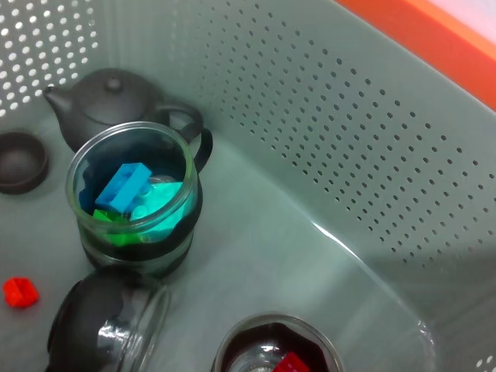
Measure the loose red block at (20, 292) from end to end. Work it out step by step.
Real size ≈ 2.0 cm
Edges: (20, 277), (20, 308)
Size in pixels = 308 - 277 = 31 px
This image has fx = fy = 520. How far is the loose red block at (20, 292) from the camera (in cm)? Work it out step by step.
Depth = focal length × real size / size in pixels = 520 × 2.0 / 31 = 33.5 cm
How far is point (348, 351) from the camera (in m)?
0.35
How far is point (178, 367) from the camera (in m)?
0.33
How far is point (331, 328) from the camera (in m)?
0.36
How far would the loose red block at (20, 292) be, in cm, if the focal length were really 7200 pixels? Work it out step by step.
Depth = focal length × real size / size in pixels = 7200 × 2.0 / 31 = 464.5 cm
